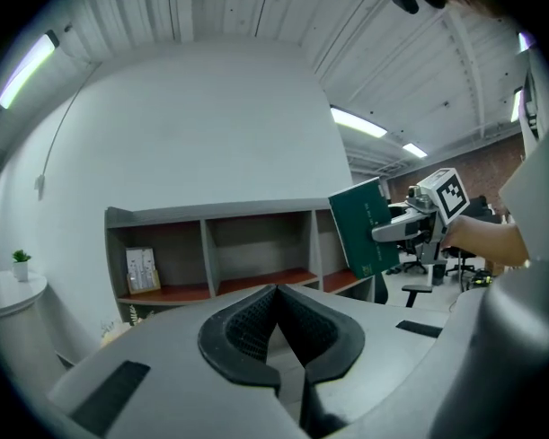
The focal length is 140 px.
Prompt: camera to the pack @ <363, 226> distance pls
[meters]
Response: 0.199 meters

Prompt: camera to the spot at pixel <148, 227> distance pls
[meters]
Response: 0.393 meters

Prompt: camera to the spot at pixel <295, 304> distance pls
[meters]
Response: 0.083 meters

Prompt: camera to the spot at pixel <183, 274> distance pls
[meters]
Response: 0.417 meters

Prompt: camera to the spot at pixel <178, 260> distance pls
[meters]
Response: 0.417 meters

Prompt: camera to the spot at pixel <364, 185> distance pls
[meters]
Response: 0.193 meters

